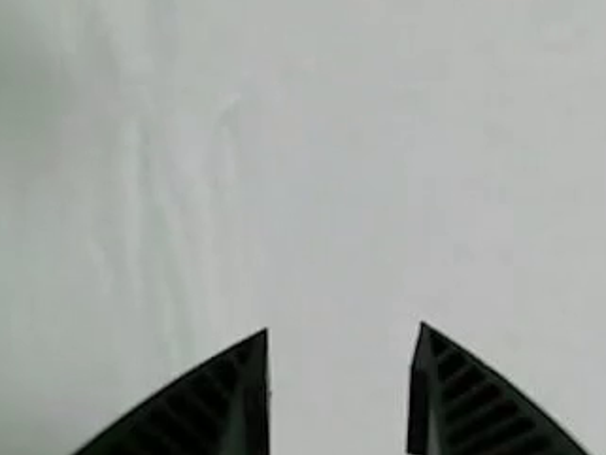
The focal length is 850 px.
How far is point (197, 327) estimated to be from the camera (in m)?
0.243

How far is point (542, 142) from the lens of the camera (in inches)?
8.82

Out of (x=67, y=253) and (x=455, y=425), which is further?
(x=67, y=253)

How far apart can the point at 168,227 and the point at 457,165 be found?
0.266 ft

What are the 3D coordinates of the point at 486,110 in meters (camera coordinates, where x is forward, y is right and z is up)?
(0.223, 0.048, 0.031)

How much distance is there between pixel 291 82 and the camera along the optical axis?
226 millimetres

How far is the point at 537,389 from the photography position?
0.240 m

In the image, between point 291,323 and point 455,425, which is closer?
point 455,425

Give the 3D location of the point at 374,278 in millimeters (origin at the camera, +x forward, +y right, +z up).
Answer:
(236, 20, -14)

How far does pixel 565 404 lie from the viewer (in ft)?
0.787

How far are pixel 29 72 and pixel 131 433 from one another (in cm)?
15.2

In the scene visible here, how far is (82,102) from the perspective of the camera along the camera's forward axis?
0.761 feet

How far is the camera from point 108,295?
243mm

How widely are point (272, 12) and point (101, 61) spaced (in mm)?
48

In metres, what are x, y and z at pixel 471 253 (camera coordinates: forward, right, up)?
(0.232, 0.046, -0.007)

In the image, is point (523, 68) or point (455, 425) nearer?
point (455, 425)

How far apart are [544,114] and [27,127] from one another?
0.455 ft

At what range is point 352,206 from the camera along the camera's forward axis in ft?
0.760

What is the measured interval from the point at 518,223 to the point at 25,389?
0.490 ft

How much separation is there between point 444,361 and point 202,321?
0.131m

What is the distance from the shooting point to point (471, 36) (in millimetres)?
219
